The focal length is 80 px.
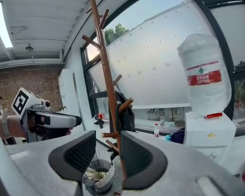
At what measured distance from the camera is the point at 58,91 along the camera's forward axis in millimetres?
2284

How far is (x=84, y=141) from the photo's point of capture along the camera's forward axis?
2.82 inches

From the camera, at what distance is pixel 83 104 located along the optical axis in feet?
6.436

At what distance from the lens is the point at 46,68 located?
1.942 meters

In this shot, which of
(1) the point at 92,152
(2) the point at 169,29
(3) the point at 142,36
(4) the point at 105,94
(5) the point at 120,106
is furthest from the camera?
(4) the point at 105,94

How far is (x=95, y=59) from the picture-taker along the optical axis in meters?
1.634

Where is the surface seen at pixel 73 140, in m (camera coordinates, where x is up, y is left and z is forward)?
(-0.042, 0.044, 0.061)

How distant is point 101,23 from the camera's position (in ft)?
0.864

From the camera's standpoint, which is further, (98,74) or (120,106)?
(98,74)

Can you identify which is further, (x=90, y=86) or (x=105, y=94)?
(x=90, y=86)

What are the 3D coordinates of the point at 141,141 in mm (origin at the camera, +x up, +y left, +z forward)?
(-45, -21, 79)

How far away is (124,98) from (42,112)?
0.290 m

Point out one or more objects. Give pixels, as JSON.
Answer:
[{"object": "strip light", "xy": [0, 23]}]

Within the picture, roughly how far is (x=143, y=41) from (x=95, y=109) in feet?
6.486

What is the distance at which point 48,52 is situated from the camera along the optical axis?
175.5 centimetres

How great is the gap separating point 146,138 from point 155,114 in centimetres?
130.5

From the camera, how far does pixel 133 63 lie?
116.7 centimetres

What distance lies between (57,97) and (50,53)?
5.485 ft
